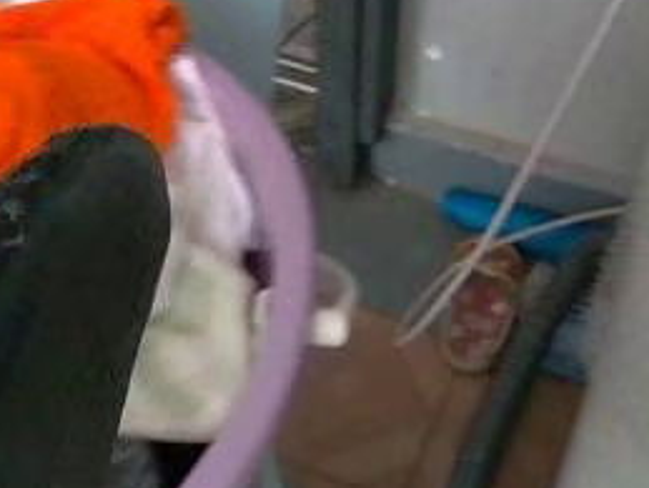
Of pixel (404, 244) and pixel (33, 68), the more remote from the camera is pixel (404, 244).
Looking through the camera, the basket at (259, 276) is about thirty-eight centimetres away.
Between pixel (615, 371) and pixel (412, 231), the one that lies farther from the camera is pixel (412, 231).
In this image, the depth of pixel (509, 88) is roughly one hundred three centimetres.
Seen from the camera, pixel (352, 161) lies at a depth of one hundred thirteen centimetres.
